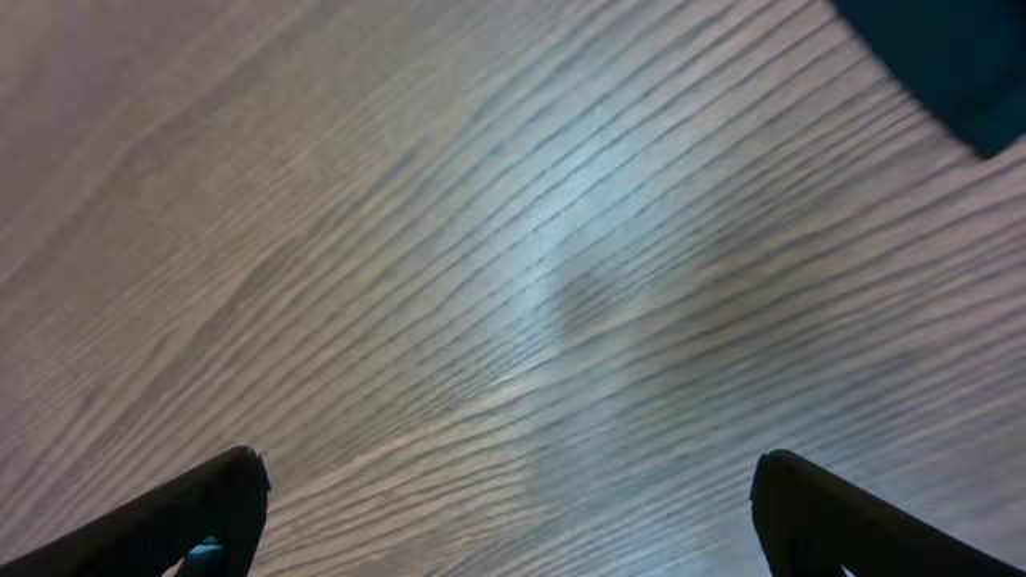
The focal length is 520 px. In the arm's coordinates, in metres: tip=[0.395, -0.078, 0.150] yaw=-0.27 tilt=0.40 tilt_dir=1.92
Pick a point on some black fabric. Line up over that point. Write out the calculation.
Black fabric: pixel (949, 42)
Spot straight below the gripper: (588, 327)
Offset right in the image ≈ 0.132 m
Offset up in the image ≈ 0.115 m
Image right, in the arm's axes = (cos(yaw), sin(yaw)) = (cos(-0.27), sin(-0.27)) = (0.964, -0.267)
Image up, in the arm's axes = (-sin(yaw), cos(yaw)) = (0.267, 0.964)
Move = offset right * image right + offset up * image up = 0.132 * (0.964, -0.267) + 0.115 * (0.267, 0.964) = (0.158, 0.076) m
Target = tip + move = (0.395, -0.078) + (0.158, 0.076) = (0.553, -0.002) m
Length of the move = sqrt(0.158^2 + 0.076^2) = 0.175 m
Lined up before moving (within 0.02 m)? 0.175 >= 0.02, so no
